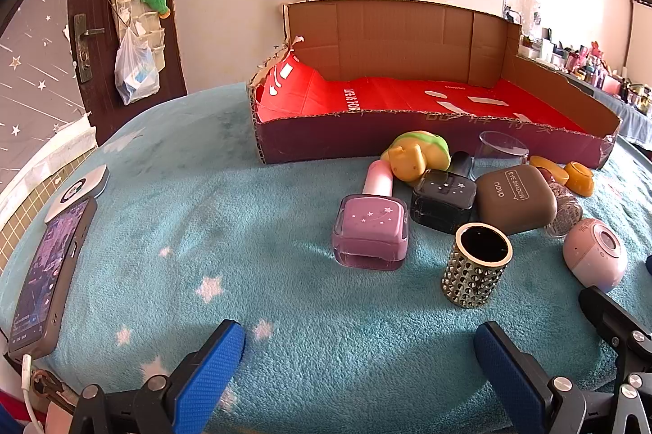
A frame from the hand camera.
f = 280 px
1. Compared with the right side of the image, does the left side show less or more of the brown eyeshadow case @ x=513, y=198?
less
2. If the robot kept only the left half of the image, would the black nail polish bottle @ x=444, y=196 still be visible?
no
